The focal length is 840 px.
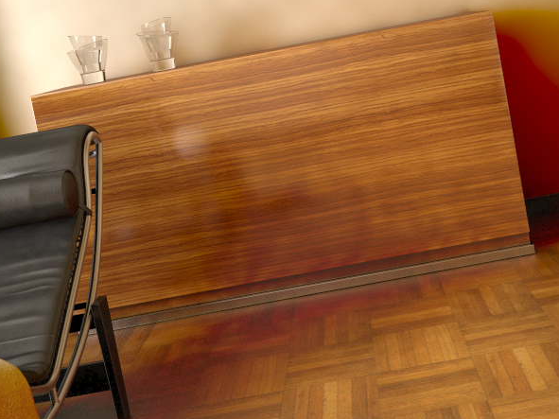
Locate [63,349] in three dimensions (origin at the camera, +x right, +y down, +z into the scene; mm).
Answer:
(-513, 327, 2117)

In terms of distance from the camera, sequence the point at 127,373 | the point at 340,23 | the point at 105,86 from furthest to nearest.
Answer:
the point at 340,23
the point at 105,86
the point at 127,373

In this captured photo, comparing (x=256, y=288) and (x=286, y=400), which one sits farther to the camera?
(x=256, y=288)

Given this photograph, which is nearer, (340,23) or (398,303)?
(398,303)

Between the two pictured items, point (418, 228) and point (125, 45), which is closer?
point (418, 228)

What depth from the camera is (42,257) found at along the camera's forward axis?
7.54ft

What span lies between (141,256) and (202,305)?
287 millimetres

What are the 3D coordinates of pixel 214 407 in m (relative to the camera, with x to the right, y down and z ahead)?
(-0.17, 0.53, 2.39)

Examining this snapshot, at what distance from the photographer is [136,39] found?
3385mm

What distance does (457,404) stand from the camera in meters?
2.10

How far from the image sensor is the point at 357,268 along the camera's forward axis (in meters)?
3.11

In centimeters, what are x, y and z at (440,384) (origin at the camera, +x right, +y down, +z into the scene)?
(42, 45, 222)

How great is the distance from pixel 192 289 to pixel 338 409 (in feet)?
3.47

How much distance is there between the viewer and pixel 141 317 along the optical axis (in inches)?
126

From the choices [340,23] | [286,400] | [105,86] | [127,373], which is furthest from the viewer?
[340,23]

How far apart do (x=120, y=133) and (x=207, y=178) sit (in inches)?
13.7

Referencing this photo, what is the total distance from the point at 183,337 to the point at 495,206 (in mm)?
1181

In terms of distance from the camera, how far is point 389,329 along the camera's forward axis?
265cm

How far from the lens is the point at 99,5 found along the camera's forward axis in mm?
3365

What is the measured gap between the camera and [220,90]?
9.74 feet

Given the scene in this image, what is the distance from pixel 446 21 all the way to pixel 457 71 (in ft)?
0.60

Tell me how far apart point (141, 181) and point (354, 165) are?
30.2 inches

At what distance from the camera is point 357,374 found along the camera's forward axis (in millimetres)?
2390
